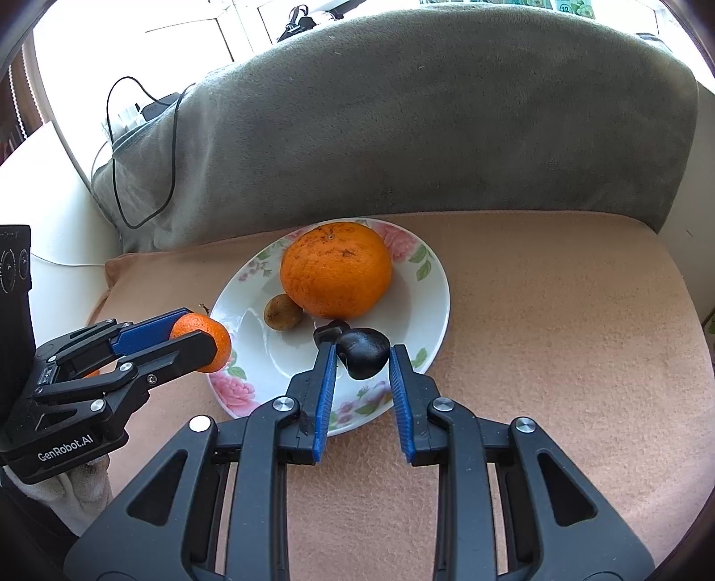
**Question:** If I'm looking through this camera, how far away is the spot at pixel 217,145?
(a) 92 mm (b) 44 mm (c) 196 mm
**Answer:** (c)

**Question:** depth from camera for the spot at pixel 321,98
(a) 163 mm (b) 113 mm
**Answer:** (a)

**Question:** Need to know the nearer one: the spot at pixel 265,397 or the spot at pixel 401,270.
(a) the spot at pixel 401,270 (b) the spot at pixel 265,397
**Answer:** (b)

